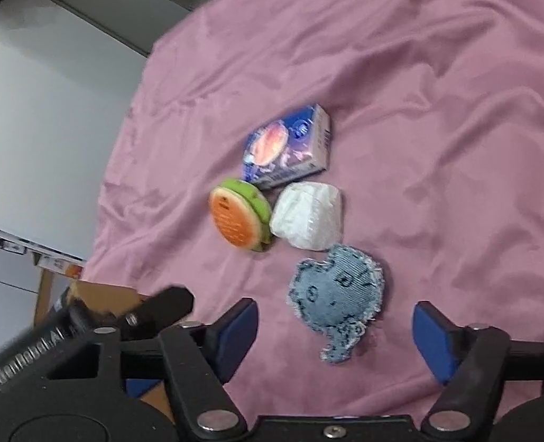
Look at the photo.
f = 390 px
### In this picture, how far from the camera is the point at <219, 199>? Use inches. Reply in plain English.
From the lens, the point at <219, 199> is about 11.5 inches away.

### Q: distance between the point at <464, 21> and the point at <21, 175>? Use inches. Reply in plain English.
The distance from the point at <464, 21> to the point at <21, 175> is 60.6 inches.

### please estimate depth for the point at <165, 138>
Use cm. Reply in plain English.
In this image, the depth of the point at <165, 138> is roughly 51.9 centimeters.

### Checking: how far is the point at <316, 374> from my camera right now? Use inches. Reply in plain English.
The point at <316, 374> is at a depth of 9.3 inches.

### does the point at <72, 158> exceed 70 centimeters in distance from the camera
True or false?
true

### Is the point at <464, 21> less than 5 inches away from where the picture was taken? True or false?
false

